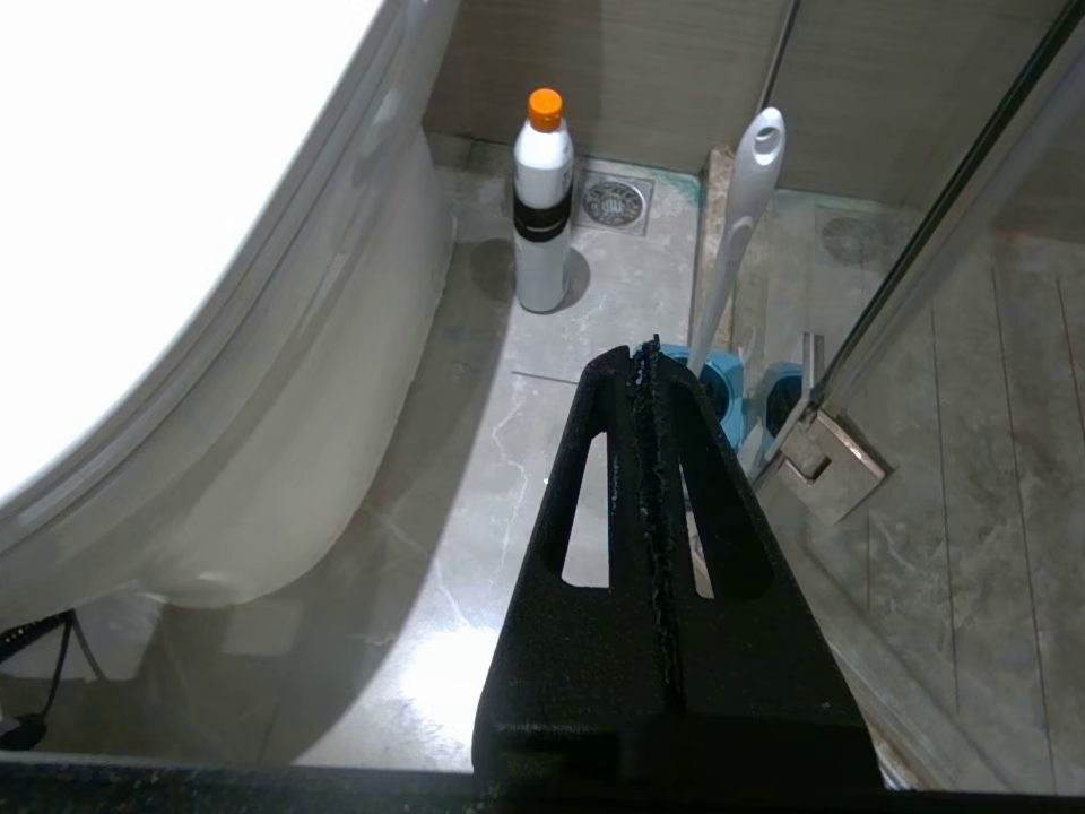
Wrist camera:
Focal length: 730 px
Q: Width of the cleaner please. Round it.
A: 6 centimeters
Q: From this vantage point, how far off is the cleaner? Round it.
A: 69 centimeters
